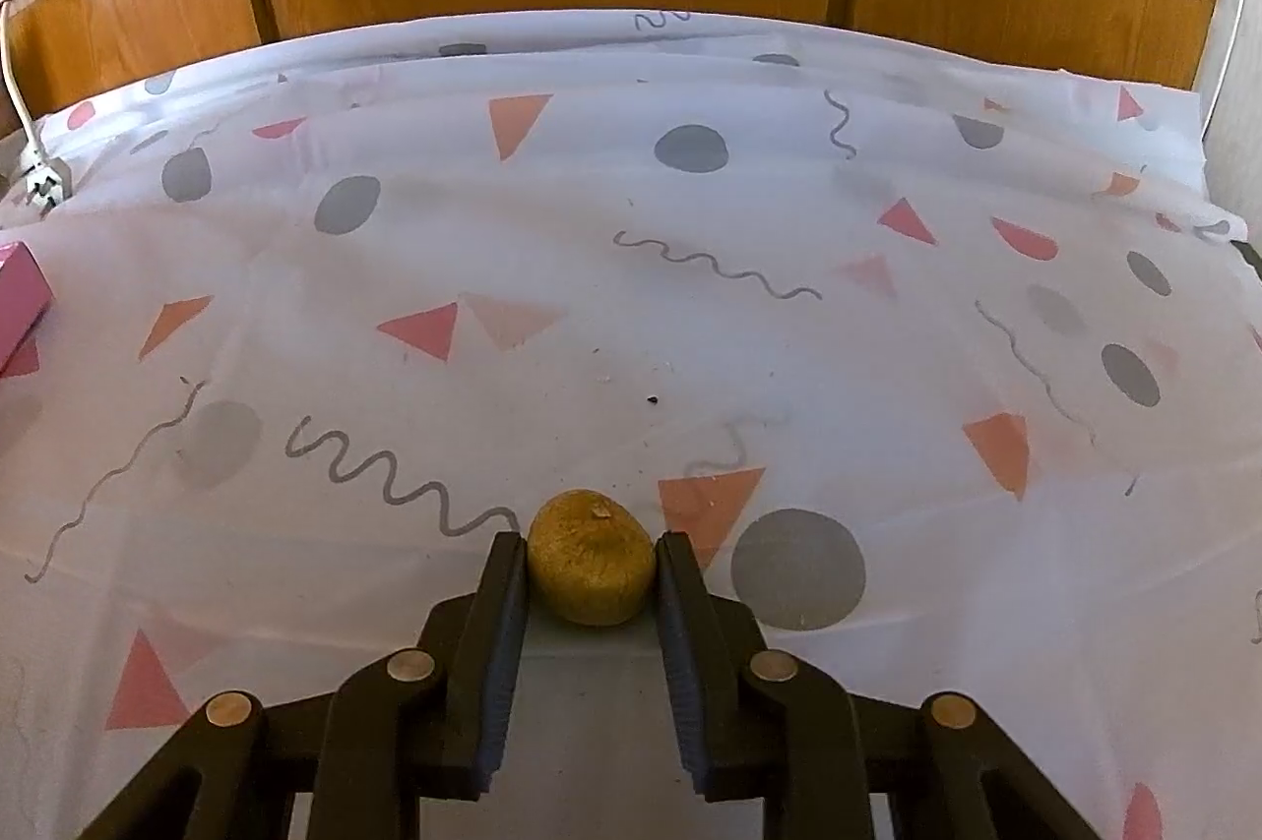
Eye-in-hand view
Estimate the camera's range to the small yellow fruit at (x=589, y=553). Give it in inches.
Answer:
It's about 4.2in away.
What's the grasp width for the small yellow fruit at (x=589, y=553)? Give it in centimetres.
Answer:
The small yellow fruit at (x=589, y=553): about 2.4cm.
